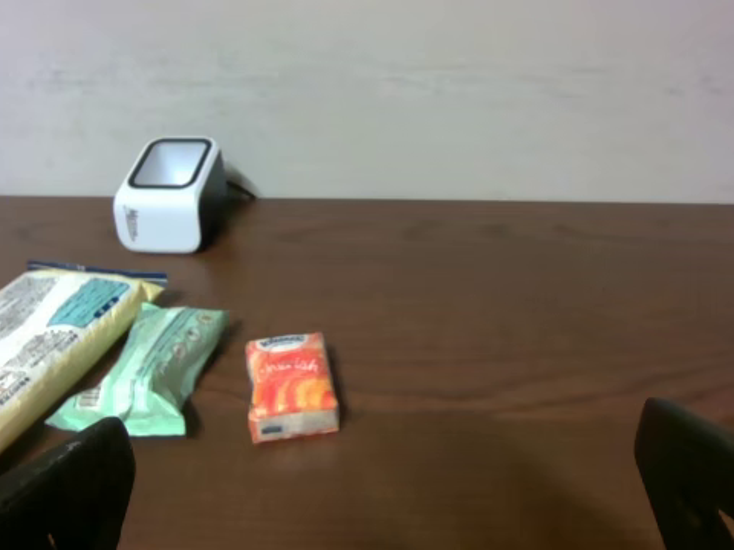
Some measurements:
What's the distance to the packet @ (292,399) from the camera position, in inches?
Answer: I'd say 11.4 in.
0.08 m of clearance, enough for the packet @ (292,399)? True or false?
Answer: True
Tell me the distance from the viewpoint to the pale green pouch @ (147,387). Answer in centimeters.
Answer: The pale green pouch @ (147,387) sits about 29.2 cm away.
